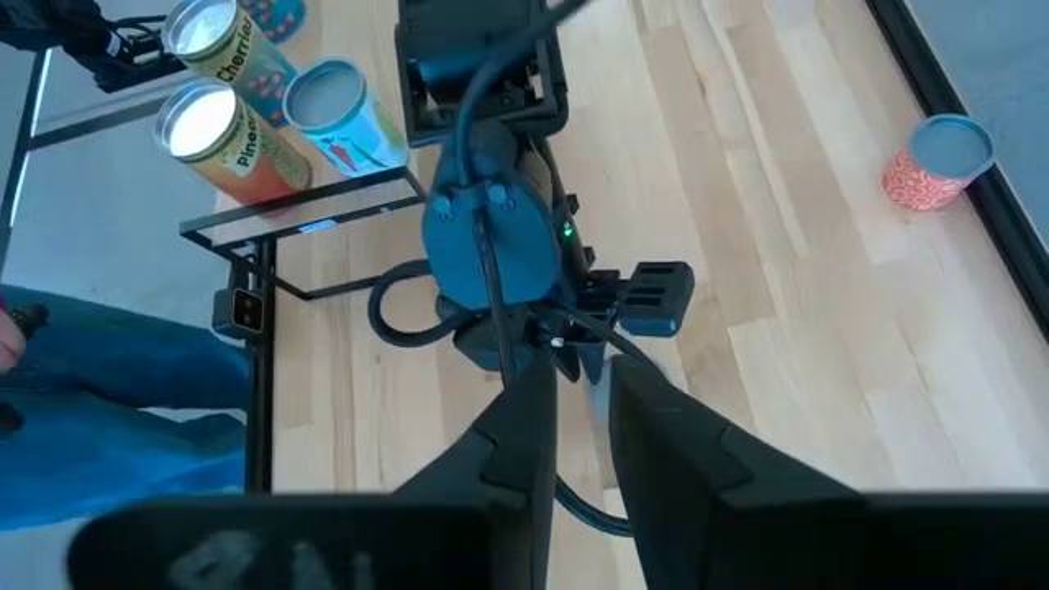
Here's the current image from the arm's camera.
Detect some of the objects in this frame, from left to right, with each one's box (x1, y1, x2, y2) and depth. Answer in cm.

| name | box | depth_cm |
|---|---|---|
| black metal frame | [0, 51, 277, 493] | 55.8 |
| orange tin can | [154, 79, 311, 205] | 37.6 |
| blue tin can | [162, 0, 297, 128] | 40.9 |
| blue tin can | [284, 59, 408, 177] | 39.1 |
| black metal frame | [867, 0, 1049, 339] | 45.3 |
| red patterned can | [882, 115, 995, 211] | 44.8 |

